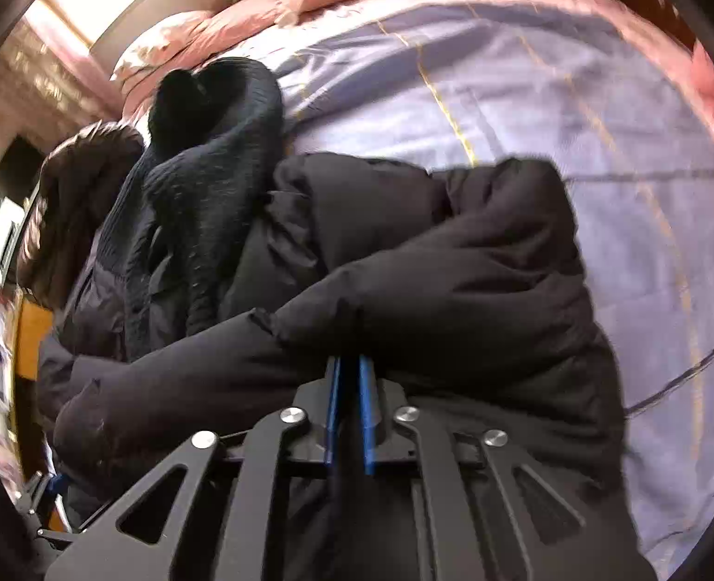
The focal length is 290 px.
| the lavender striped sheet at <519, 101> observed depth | 208 mm |
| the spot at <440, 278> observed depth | 96 mm |
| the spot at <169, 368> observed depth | 99 mm |
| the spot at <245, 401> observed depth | 102 mm |
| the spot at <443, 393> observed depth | 106 mm |
